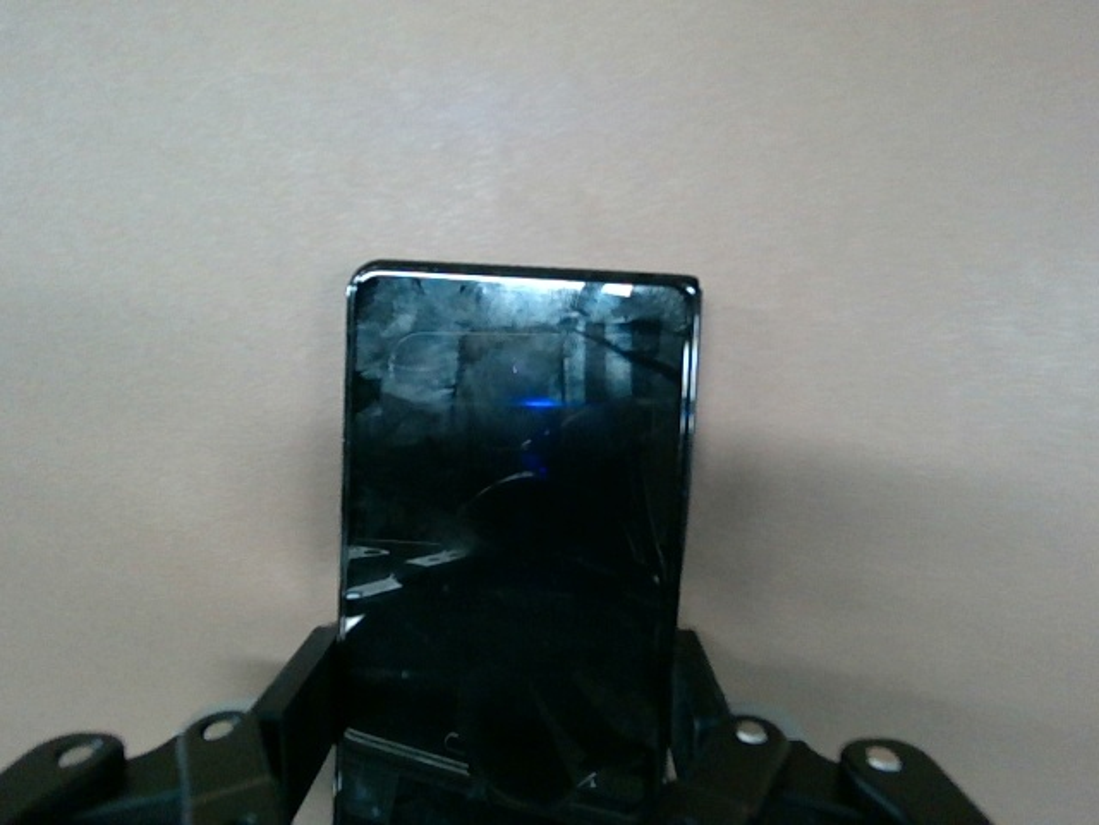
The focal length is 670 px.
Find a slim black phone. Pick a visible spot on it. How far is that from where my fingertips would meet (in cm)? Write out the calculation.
Where the fingertips would meet: pixel (510, 657), depth ~ 16.4 cm
Slim black phone: pixel (521, 408), depth ~ 13.8 cm
Forward = object depth - fingertip depth = 13.8 - 16.4 = -2.6 cm
Right of the fingertips ~ 0.4 cm
Down from the fingertips ~ -6.1 cm
Distance = sqrt(forward**2 + right**2 + down**2) = sqrt((-2.6)**2 + 0.4**2 + (-6.1)**2) = 6.6 cm
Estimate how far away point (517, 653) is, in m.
0.142
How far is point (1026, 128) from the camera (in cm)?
13.9
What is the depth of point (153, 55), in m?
0.138
